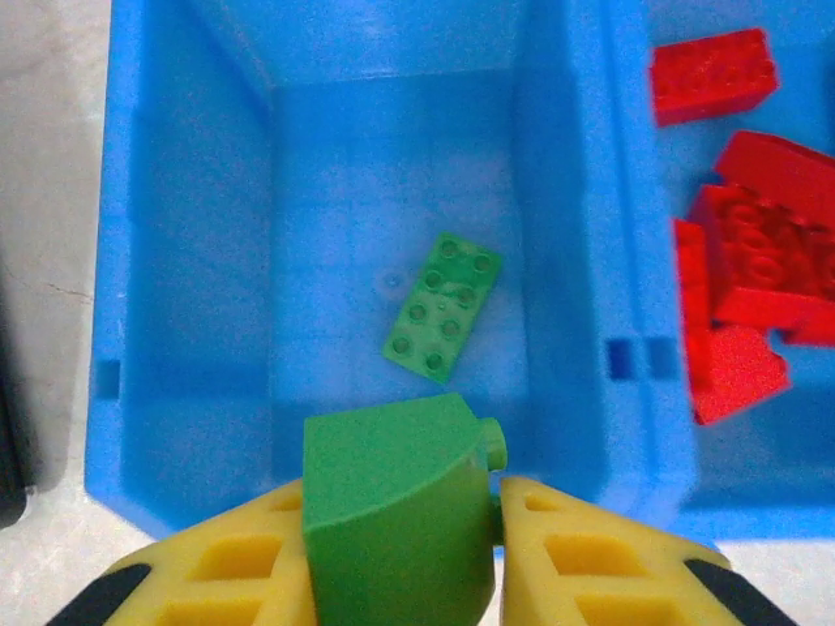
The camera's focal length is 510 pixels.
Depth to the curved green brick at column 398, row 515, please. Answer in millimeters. 69 mm
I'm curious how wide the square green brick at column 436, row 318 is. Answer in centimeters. 3.1 cm
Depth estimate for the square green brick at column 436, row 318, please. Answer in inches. 9.1 in
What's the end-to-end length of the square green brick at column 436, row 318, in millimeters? 63 mm
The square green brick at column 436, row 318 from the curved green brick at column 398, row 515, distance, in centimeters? 16.5 cm
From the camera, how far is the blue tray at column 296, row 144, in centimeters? 26.6 cm
